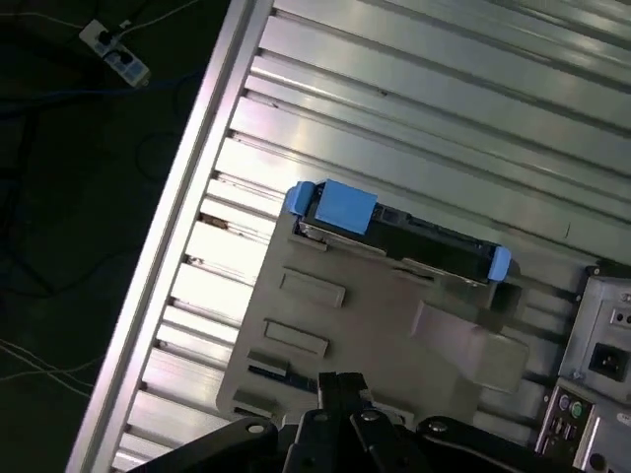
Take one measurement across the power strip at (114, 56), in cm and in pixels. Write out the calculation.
Actual size ≈ 7.1 cm
Edges: (108, 63), (124, 46)
Size in pixels = √((124 - 108)² + (63 - 46)²) = 23 px
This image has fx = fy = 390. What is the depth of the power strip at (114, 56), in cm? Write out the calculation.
Depth = focal length × actual size / size in pixels = 390 × 7.1 / 23 = 120.4 cm
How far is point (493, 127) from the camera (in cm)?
35.5
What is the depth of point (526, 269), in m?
0.351
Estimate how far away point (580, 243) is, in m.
0.351
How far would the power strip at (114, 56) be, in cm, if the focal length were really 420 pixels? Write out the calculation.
Depth = focal length × actual size / size in pixels = 420 × 7.1 / 23 = 129.7 cm
